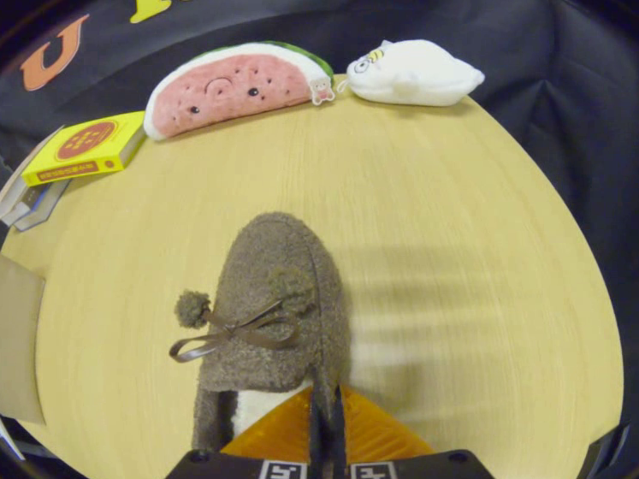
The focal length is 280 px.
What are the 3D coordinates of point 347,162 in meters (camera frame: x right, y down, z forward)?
(0.030, -0.098, 0.295)

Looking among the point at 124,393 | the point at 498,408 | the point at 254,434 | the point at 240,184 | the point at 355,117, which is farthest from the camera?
the point at 355,117

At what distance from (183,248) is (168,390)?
148mm

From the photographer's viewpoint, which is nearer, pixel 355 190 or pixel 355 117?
pixel 355 190

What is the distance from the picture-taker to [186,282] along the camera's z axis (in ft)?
0.706

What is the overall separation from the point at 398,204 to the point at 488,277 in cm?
11.1

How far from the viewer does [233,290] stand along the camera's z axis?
0.162 meters

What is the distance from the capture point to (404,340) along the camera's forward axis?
0.164 meters

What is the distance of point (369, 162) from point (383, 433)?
282 millimetres

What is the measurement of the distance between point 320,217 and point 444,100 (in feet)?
0.919

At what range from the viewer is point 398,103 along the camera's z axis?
36.1cm

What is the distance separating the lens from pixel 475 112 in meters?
0.367

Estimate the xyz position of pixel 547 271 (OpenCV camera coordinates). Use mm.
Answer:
(204, 26, 182)

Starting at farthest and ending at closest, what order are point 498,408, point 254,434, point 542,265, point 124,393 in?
point 542,265 → point 124,393 → point 498,408 → point 254,434

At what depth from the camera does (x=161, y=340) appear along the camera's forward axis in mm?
182

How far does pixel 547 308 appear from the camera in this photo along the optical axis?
160 mm

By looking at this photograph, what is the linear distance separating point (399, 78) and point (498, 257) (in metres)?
0.288

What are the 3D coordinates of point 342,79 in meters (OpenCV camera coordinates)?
(0.035, -0.344, 0.428)

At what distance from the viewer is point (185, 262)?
23.0 centimetres

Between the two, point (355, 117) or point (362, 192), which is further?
point (355, 117)

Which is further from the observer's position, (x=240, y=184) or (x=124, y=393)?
(x=240, y=184)

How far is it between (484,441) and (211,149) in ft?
1.533

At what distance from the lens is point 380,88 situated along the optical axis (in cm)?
32.6
